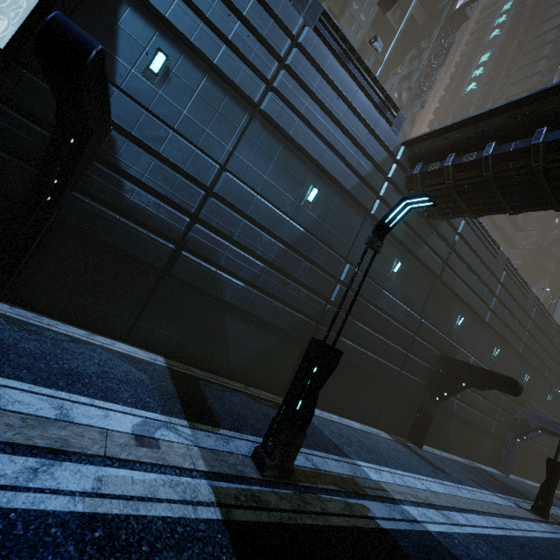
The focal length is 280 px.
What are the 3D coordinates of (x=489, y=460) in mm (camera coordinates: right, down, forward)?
(15214, 13118, 20328)

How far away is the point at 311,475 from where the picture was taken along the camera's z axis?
5621mm

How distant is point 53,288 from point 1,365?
3.38m

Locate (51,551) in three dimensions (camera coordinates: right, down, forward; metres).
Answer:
(-1.84, 2.18, 2.25)

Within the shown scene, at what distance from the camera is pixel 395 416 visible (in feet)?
47.3

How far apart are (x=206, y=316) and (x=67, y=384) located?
15.2 feet

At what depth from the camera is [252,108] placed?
910 centimetres

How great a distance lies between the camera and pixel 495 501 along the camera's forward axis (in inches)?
440

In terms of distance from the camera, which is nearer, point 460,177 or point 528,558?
point 528,558

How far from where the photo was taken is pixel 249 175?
9297 millimetres

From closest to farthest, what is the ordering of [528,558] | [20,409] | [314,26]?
[20,409]
[528,558]
[314,26]

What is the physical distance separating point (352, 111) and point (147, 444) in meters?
12.3

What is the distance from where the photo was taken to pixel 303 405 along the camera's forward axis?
5.37 metres

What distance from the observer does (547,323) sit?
77.6 ft

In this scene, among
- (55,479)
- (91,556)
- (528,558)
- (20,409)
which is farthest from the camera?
(528,558)

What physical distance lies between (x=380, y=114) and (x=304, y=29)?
4.53m

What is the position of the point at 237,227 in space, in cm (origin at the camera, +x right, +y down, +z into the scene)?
(-137, -171, 905)

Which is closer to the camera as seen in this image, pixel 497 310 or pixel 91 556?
pixel 91 556

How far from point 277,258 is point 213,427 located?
5.80 meters

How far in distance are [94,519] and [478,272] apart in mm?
19440

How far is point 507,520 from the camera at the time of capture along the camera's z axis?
9516 millimetres

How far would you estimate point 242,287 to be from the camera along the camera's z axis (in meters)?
9.37

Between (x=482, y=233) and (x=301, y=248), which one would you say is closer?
(x=301, y=248)
